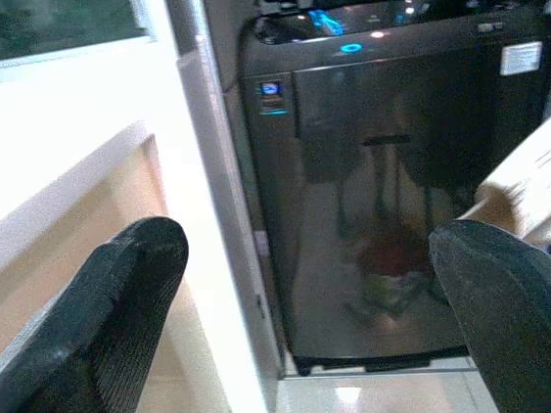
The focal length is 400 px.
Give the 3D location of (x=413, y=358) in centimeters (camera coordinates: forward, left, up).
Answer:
(87.7, -30.3, -33.5)

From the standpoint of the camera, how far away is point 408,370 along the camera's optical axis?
0.867 metres

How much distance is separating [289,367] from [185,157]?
0.599m

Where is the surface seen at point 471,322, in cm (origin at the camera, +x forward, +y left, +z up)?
(8.6, -4.3, -2.5)

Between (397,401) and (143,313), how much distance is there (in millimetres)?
896

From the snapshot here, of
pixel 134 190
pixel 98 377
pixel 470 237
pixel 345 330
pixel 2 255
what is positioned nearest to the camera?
pixel 98 377

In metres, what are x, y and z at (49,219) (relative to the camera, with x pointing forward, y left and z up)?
(0.309, 0.175, -0.010)

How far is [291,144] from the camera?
0.620 meters

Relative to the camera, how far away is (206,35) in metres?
0.528

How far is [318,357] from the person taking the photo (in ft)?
2.945

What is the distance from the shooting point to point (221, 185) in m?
0.564

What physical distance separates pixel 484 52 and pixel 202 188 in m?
0.435

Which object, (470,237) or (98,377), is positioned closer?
(98,377)

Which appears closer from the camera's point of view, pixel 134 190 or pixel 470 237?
pixel 470 237

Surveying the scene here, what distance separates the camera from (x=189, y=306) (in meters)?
0.581

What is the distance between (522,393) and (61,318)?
0.080 metres

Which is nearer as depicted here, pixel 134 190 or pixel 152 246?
pixel 152 246

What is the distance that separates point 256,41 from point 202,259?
0.329 metres

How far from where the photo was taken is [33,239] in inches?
11.47

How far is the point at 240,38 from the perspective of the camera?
595 millimetres

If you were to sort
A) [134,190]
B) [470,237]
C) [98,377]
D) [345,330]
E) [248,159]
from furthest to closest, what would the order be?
[345,330] > [248,159] > [134,190] > [470,237] > [98,377]

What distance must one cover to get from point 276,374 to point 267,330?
12.3 cm

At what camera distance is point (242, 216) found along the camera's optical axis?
63.4 centimetres
